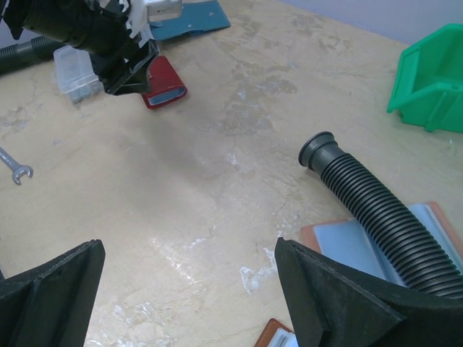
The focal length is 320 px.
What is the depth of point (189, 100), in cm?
55.2
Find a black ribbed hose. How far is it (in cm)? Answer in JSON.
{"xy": [421, 262], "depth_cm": 28.3}
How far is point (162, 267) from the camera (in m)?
0.405
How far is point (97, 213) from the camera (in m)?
0.471
